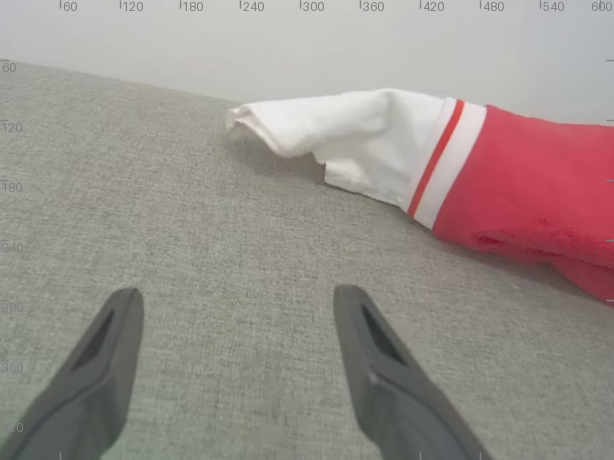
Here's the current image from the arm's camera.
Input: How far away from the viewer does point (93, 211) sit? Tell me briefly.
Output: In camera coordinates, point (93, 211) has a depth of 19.6 cm.
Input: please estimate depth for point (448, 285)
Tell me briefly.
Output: The camera is separated from point (448, 285) by 21.3 cm.
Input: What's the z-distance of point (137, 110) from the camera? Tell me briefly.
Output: The range from the camera to point (137, 110) is 28.3 cm.
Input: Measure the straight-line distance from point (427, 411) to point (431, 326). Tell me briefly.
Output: Point (427, 411) and point (431, 326) are 12.1 cm apart.
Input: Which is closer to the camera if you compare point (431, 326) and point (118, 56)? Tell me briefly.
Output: Comparing how far point (431, 326) and point (118, 56) are from the camera, the nearer is point (431, 326).
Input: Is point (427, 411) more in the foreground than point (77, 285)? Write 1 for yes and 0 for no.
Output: 1
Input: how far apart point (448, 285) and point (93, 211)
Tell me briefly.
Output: Going straight from point (448, 285) to point (93, 211) covers 15.5 cm.
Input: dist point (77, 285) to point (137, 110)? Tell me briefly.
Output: As the crow flies, point (77, 285) to point (137, 110) is 15.3 cm.
